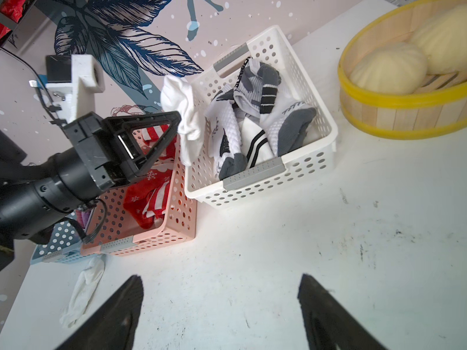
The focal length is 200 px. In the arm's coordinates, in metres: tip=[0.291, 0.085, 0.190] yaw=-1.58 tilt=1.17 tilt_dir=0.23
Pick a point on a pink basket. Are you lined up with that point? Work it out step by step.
Pink basket: pixel (150, 233)
Where the gripper would land, going straight down: (299, 311)
Error right in the image ≈ -0.171 m
Error up in the image ≈ 0.088 m
Image right, in the arm's axes = (cos(yaw), sin(yaw)) = (cos(-1.58), sin(-1.58)) = (-0.009, -1.000)
Image up, in the arm's axes = (-sin(yaw), cos(yaw)) = (1.000, -0.009)
Move = error right × image right + error up × image up = -0.171 × (-0.009, -1.000) + 0.088 × (1.000, -0.009) = (0.090, 0.170) m
New position = tip + move = (0.291, 0.085) + (0.090, 0.170) = (0.381, 0.255) m
Distance to move = √(0.090² + 0.170²) = 0.192 m
Lined up (within 0.02 m)? 0.192 ≥ 0.02, so no
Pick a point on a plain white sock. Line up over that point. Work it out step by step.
Plain white sock: pixel (185, 121)
Where the gripper would land, going straight down: (299, 311)
Error right in the image ≈ -0.061 m
Error up in the image ≈ 0.172 m
Image right, in the arm's axes = (cos(yaw), sin(yaw)) = (cos(-1.58), sin(-1.58)) = (-0.009, -1.000)
Image up, in the arm's axes = (-sin(yaw), cos(yaw)) = (1.000, -0.009)
Move = error right × image right + error up × image up = -0.061 × (-0.009, -1.000) + 0.172 × (1.000, -0.009) = (0.173, 0.059) m
New position = tip + move = (0.291, 0.085) + (0.173, 0.059) = (0.464, 0.144) m
Distance to move = √(0.173² + 0.059²) = 0.183 m
Lined up before moving (within 0.02 m)? 0.183 ≥ 0.02, so no
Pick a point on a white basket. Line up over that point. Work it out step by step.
White basket: pixel (302, 169)
Where the gripper would land, going straight down: (299, 311)
Error right in the image ≈ 0.046 m
Error up in the image ≈ 0.143 m
Image right, in the arm's axes = (cos(yaw), sin(yaw)) = (cos(-1.58), sin(-1.58)) = (-0.009, -1.000)
Image up, in the arm's axes = (-sin(yaw), cos(yaw)) = (1.000, -0.009)
Move = error right × image right + error up × image up = 0.046 × (-0.009, -1.000) + 0.143 × (1.000, -0.009) = (0.143, -0.047) m
New position = tip + move = (0.291, 0.085) + (0.143, -0.047) = (0.434, 0.038) m
Distance to move = √(0.143² + (-0.047)²) = 0.151 m
Lined up before moving (within 0.02 m)? 0.151 ≥ 0.02, so no
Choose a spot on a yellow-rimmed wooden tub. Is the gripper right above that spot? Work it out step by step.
Yellow-rimmed wooden tub: pixel (393, 99)
Where the gripper would land, going straight down: (299, 311)
Error right in the image ≈ 0.154 m
Error up in the image ≈ 0.172 m
Image right, in the arm's axes = (cos(yaw), sin(yaw)) = (cos(-1.58), sin(-1.58)) = (-0.009, -1.000)
Image up, in the arm's axes = (-sin(yaw), cos(yaw)) = (1.000, -0.009)
Move = error right × image right + error up × image up = 0.154 × (-0.009, -1.000) + 0.172 × (1.000, -0.009) = (0.171, -0.156) m
New position = tip + move = (0.291, 0.085) + (0.171, -0.156) = (0.462, -0.071) m
Distance to move = √(0.171² + (-0.156)²) = 0.231 m
Lined up (within 0.02 m)? 0.231 ≥ 0.02, so no
